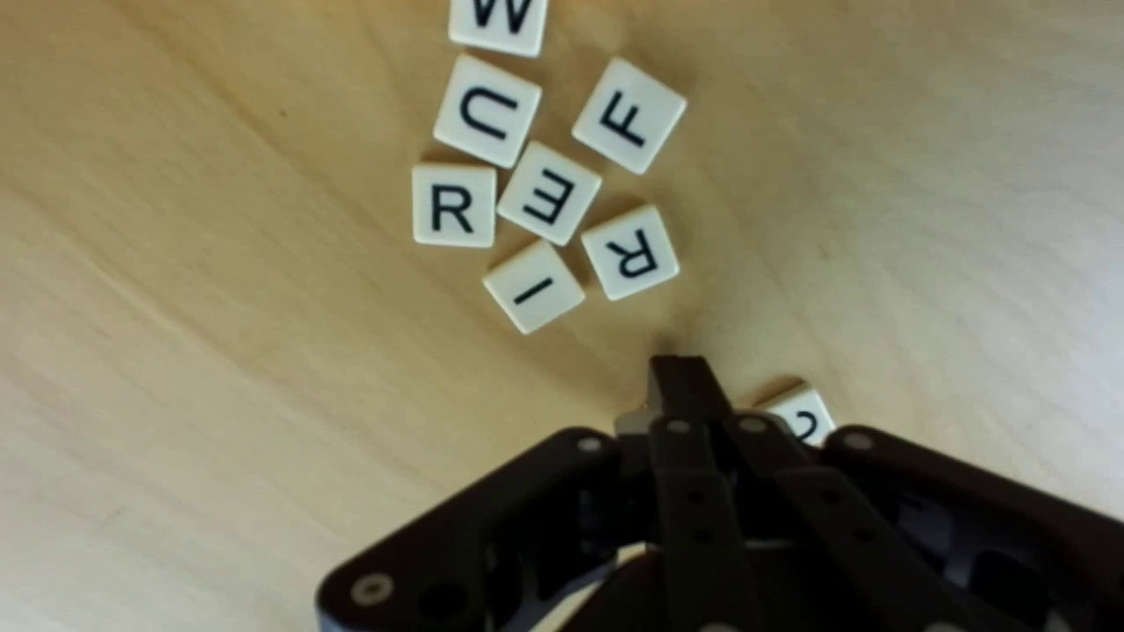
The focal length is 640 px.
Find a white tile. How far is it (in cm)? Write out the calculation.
Location: (634, 108)
Edges: (605, 155), (652, 78)
Size in pixels = √((652 - 605)² + (155 - 78)²) = 90 px
Real size ≈ 1.8 cm
Distance from the camera = focal length × real size / size in pixels = 640 × 1.8 / 90 = 12.8 cm
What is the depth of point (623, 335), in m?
0.168
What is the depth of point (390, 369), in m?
0.169
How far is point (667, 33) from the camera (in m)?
0.136
